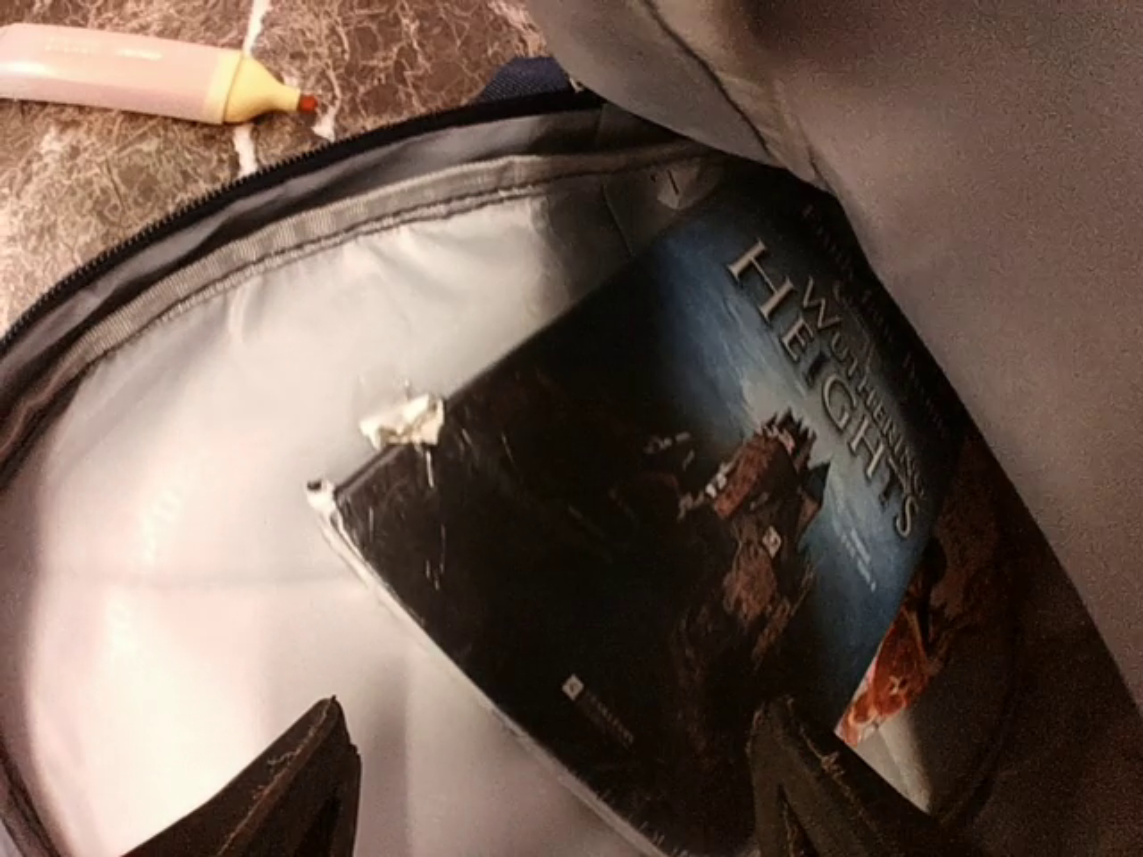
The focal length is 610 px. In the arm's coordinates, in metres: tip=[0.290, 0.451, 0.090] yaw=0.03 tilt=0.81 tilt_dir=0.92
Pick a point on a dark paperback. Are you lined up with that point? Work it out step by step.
Dark paperback: pixel (679, 518)
Where the gripper would land if lowered straight down: (479, 698)
Gap right in the image: about 0.056 m
Gap up in the image: about 0.037 m
Image right, in the arm's axes = (cos(yaw), sin(yaw)) = (cos(0.03), sin(0.03)) = (1.000, 0.030)
Image up, in the arm's axes = (-sin(yaw), cos(yaw)) = (-0.030, 1.000)
Move = gap right * image right + gap up * image up = 0.056 * (1.000, 0.030) + 0.037 * (-0.030, 1.000) = (0.055, 0.039) m
Target = tip + move = (0.290, 0.451) + (0.055, 0.039) = (0.345, 0.490) m
Length of the move = sqrt(0.055^2 + 0.039^2) = 0.067 m
Lined up (within 0.02 m)? 0.067 >= 0.02, so no
